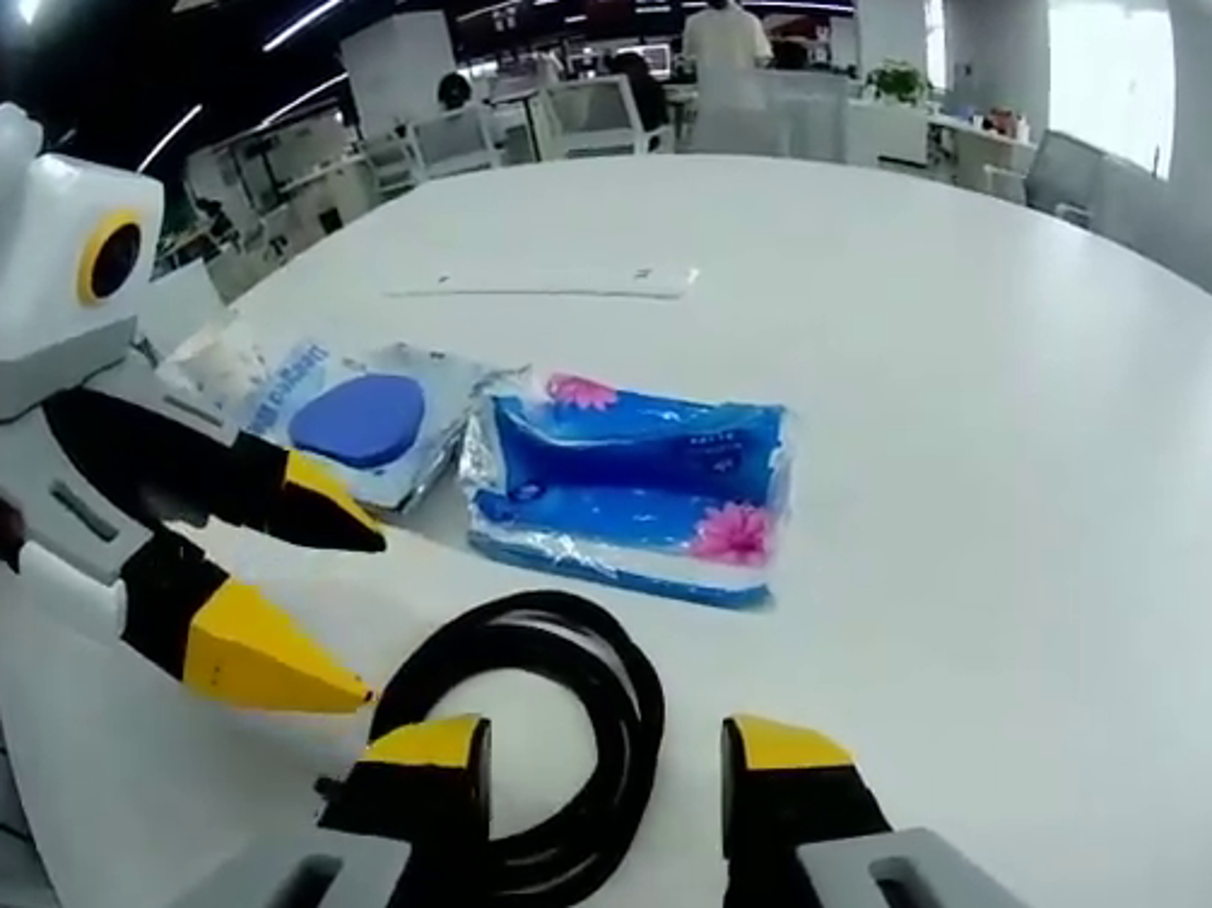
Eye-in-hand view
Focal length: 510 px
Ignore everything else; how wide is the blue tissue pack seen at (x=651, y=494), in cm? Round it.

About 14 centimeters

